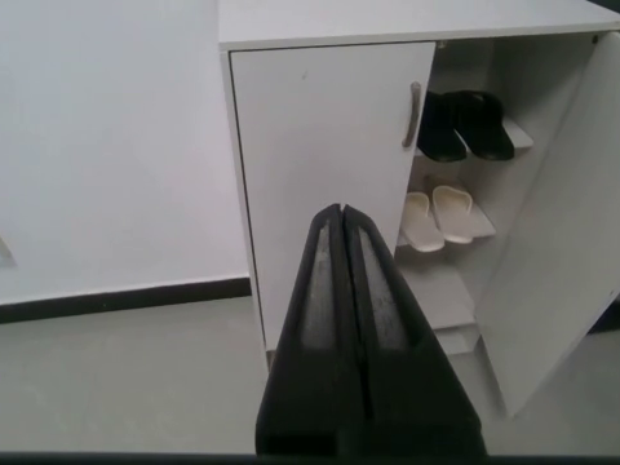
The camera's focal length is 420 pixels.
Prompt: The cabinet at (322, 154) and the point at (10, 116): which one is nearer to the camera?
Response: The cabinet at (322, 154)

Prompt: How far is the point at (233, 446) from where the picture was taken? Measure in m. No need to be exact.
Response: Approx. 0.90 m

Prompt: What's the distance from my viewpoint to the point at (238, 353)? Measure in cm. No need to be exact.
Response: Approx. 104 cm

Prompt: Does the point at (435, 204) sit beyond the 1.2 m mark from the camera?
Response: No

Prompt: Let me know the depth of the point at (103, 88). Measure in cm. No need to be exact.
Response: Approx. 74 cm

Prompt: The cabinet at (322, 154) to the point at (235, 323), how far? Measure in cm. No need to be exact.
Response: Approx. 66 cm

